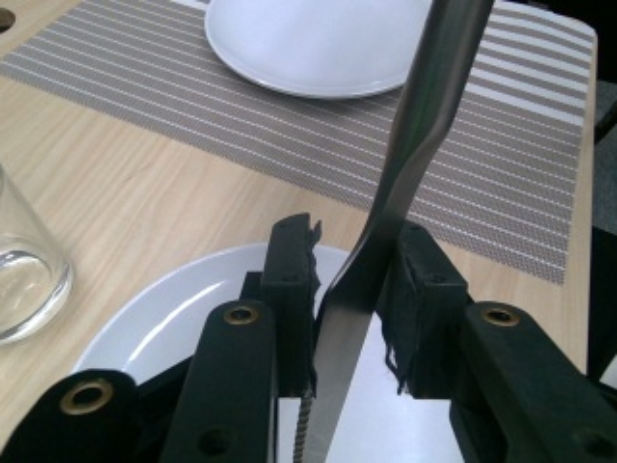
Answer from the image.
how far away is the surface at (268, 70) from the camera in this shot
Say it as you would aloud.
thirty-three centimetres
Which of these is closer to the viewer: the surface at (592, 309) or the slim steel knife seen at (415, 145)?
the slim steel knife seen at (415, 145)
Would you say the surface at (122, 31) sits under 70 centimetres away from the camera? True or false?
true
